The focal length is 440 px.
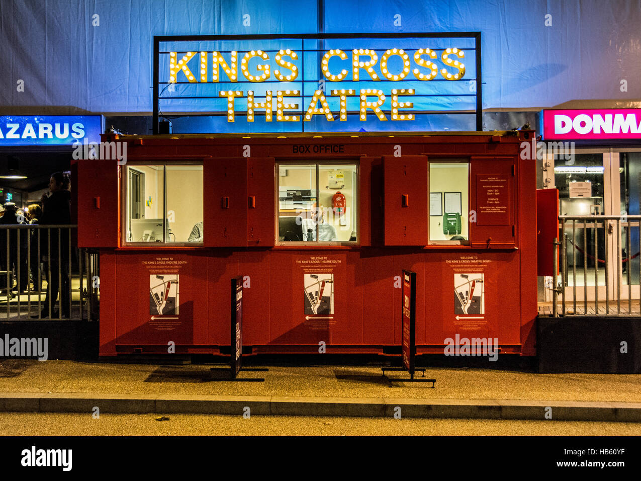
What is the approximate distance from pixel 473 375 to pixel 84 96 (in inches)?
412

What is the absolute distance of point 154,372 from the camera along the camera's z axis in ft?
20.5

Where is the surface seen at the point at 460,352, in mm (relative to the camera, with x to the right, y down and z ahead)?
(2069, 1663, 6458)

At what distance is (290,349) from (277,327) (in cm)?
39

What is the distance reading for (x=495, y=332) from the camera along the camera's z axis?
646 cm

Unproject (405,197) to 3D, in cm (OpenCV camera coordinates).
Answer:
(122, -62, 627)

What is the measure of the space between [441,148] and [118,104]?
7.97 metres

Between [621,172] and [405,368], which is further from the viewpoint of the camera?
[621,172]

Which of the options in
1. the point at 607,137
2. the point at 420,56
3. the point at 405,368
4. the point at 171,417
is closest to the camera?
the point at 171,417

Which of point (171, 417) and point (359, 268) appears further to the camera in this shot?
point (359, 268)

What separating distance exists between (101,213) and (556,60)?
10101 mm

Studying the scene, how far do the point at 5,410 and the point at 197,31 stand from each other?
8744 millimetres

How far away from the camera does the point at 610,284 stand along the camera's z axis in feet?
31.2

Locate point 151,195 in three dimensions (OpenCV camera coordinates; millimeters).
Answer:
(-2677, -703, 6924)

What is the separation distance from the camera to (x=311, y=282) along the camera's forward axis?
650cm

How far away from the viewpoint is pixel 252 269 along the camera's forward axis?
6.53 metres

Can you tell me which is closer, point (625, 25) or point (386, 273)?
point (386, 273)

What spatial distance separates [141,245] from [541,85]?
9235 mm

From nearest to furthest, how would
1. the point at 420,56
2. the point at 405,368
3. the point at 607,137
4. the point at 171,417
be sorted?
the point at 171,417, the point at 405,368, the point at 420,56, the point at 607,137

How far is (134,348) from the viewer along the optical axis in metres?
6.57

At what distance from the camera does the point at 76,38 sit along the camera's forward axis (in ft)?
34.7

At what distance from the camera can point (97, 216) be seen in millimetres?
6518

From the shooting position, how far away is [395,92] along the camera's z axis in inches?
315
